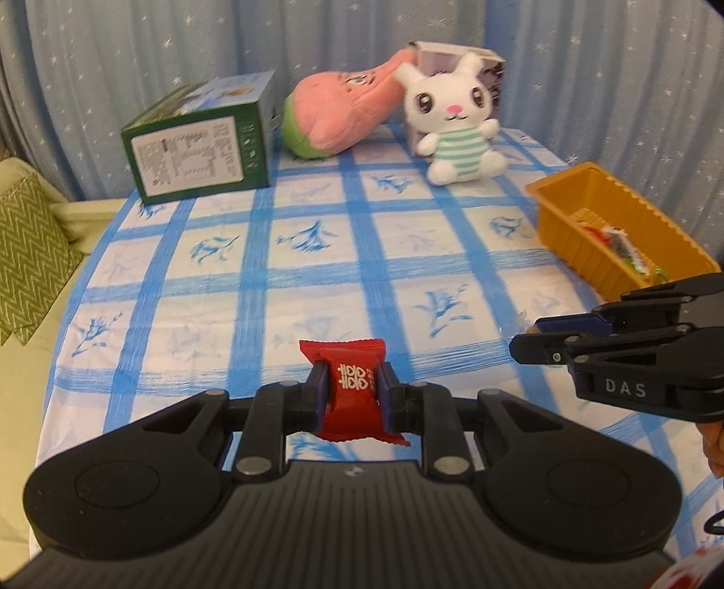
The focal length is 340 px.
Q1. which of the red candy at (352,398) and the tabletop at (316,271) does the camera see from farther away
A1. The tabletop.

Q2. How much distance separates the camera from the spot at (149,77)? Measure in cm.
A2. 64.0 cm.

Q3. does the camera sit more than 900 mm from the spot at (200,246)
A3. No.

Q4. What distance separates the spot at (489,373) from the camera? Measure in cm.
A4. 25.8 cm.

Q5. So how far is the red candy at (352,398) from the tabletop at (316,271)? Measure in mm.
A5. 210 mm.

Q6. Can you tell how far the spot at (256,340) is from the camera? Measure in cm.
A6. 28.0 cm.

